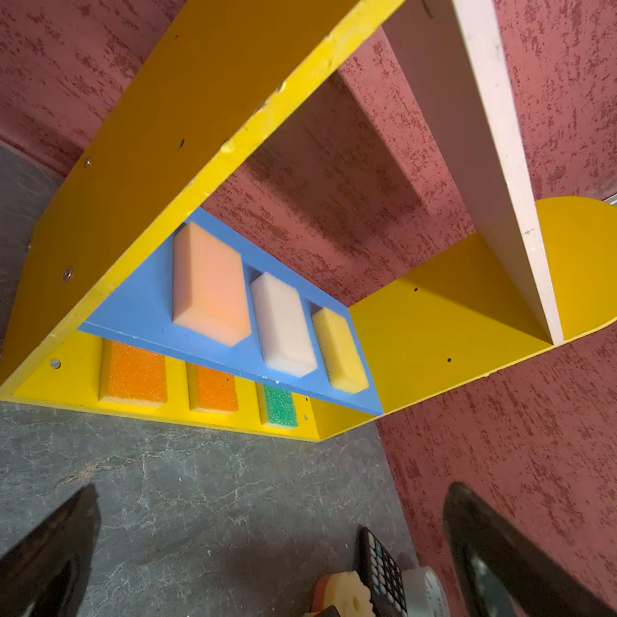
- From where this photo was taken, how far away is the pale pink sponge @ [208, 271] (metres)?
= 0.329
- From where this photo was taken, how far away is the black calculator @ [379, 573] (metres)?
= 0.574
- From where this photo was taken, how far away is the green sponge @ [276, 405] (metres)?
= 0.554
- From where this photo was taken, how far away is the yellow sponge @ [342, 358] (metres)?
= 0.482
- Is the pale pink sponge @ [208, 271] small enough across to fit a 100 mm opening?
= yes
